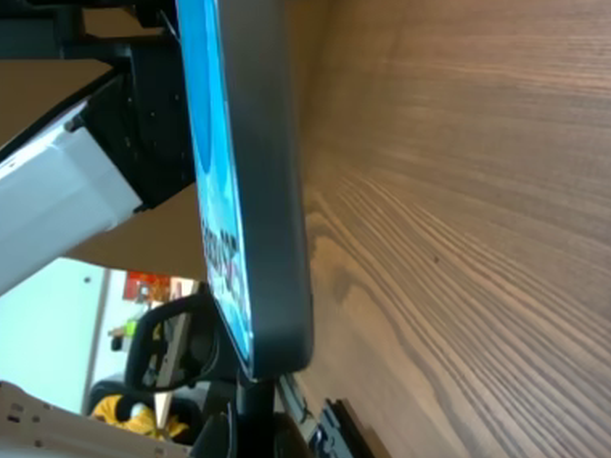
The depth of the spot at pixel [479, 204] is 433 millimeters.
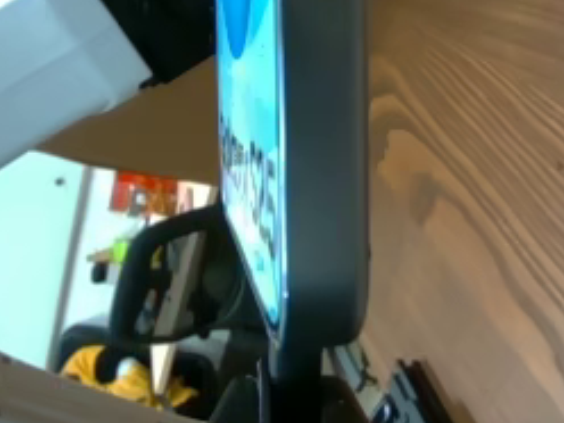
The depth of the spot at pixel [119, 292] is 2232 millimeters.
